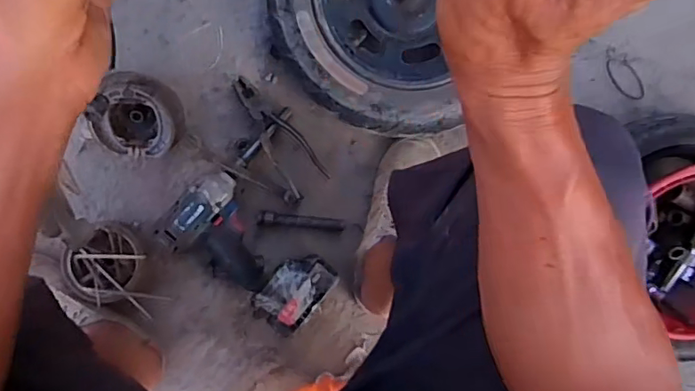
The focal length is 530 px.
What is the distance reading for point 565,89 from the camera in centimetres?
24.3

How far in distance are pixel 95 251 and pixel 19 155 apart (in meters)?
0.497

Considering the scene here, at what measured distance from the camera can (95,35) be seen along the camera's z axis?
0.912ft

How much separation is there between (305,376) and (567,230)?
0.625m

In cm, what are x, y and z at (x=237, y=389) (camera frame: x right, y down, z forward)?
(-16.1, 28.6, 78.2)

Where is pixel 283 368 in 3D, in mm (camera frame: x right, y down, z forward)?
(-97, 260, 800)

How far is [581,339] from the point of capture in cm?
28.0

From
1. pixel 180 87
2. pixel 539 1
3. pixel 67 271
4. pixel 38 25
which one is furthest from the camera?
pixel 180 87

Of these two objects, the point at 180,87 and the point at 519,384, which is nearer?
the point at 519,384

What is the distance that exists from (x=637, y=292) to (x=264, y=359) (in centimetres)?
61.4

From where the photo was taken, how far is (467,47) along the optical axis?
8.25 inches

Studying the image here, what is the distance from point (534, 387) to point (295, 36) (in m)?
0.549

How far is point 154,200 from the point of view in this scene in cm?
77.1

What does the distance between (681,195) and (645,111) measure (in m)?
0.141

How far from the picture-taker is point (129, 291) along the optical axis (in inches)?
28.14

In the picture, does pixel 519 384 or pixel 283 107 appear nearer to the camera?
pixel 519 384

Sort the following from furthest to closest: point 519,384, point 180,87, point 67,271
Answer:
point 180,87
point 67,271
point 519,384

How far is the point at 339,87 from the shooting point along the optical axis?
724mm

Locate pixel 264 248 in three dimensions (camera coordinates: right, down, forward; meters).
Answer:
(-0.124, 0.079, 0.791)

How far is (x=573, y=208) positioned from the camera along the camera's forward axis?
0.259 m

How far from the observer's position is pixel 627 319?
0.283m

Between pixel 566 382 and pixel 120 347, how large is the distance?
1.994 feet

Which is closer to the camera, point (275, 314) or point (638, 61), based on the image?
point (275, 314)
